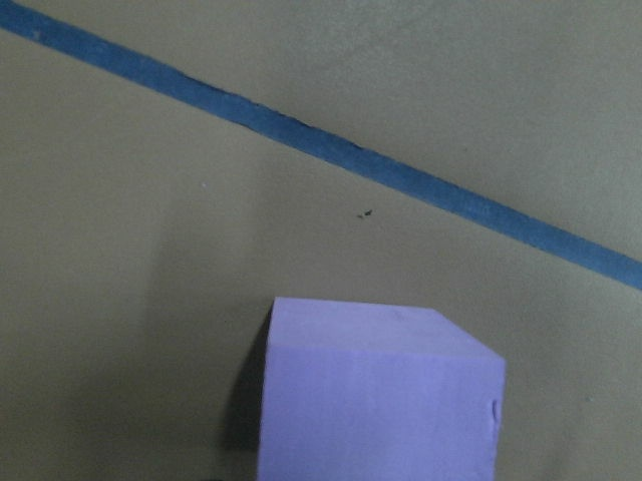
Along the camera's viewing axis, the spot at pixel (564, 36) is 6.6in out.
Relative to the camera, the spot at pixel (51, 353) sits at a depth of 6.5in.
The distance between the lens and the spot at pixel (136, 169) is 6.4in.
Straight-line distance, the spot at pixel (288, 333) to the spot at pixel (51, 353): 3.9in.
